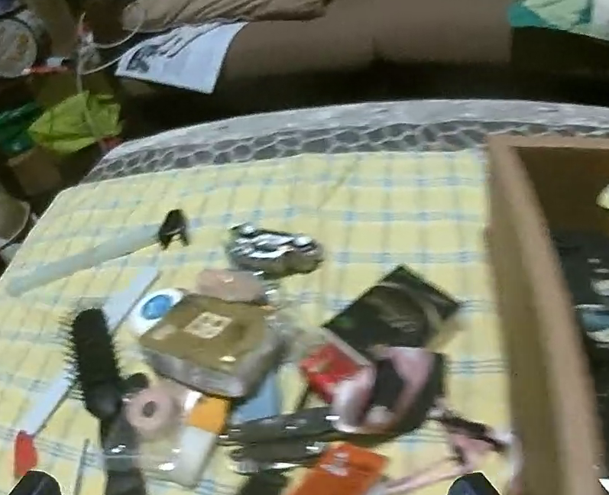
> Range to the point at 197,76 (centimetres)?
About 96.6 centimetres.
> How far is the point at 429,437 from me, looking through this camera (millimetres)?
About 228 millimetres.
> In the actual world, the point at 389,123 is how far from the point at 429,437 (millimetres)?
About 352 millimetres.
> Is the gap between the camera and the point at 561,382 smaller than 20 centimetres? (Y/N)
Y.
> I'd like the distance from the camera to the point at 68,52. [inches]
About 53.5 inches.
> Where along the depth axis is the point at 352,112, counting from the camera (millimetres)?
About 524 millimetres.
